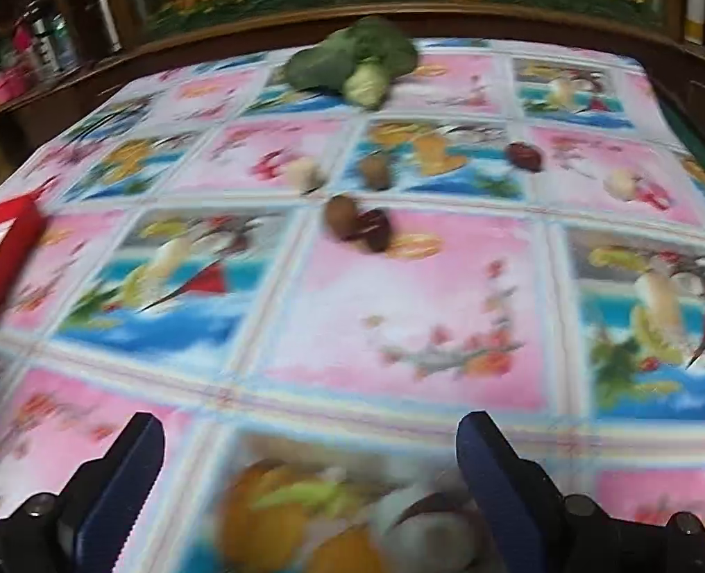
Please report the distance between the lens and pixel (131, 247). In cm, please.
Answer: 26.3 cm
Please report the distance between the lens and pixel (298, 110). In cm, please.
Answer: 39.9 cm
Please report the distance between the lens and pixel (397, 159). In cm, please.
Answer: 30.1 cm
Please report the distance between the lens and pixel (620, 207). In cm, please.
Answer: 24.3 cm
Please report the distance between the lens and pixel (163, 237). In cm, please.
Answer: 26.4 cm
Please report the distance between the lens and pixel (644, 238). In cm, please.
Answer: 21.9 cm
